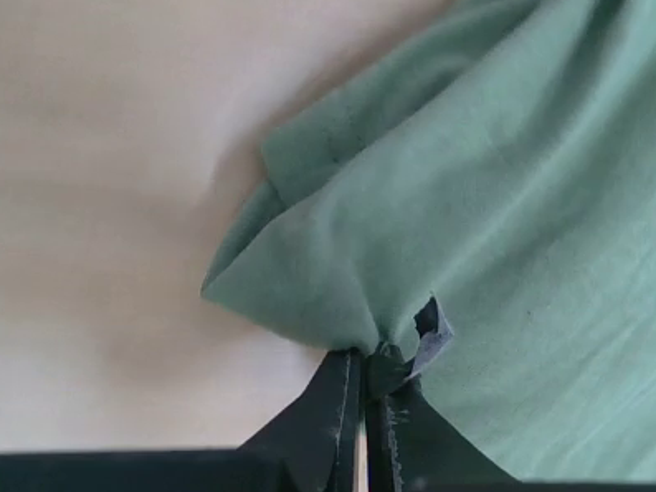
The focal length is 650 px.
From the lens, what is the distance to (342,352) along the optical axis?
0.444 feet

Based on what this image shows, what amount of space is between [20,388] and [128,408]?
0.078ft

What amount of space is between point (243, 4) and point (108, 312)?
73 mm

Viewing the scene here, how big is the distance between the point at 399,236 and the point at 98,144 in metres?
0.070

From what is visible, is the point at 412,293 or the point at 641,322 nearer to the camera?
the point at 412,293

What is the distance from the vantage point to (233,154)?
0.147 m

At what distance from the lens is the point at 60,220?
0.139 metres

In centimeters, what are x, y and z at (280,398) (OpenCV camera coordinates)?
(-1.2, 4.0, 17.0)

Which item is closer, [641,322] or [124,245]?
[124,245]

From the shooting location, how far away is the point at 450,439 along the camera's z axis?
8.7 cm

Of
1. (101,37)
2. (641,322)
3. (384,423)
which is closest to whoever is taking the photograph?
(384,423)

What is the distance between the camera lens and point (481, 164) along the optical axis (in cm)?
16.0

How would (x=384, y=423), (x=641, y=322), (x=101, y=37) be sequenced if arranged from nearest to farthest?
(x=384, y=423)
(x=101, y=37)
(x=641, y=322)

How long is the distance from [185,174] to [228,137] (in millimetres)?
12

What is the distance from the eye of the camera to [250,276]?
0.149m

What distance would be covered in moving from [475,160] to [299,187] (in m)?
0.044

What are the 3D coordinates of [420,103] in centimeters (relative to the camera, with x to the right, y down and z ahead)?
(2.2, -3.3, 15.2)

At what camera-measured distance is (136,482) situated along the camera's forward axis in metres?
0.034

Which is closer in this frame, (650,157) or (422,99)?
(422,99)

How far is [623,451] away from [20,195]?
211 millimetres

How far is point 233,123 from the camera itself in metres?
0.145

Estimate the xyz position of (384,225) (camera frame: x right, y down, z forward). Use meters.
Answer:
(0.014, -0.005, 0.156)

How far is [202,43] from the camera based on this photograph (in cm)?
13.8
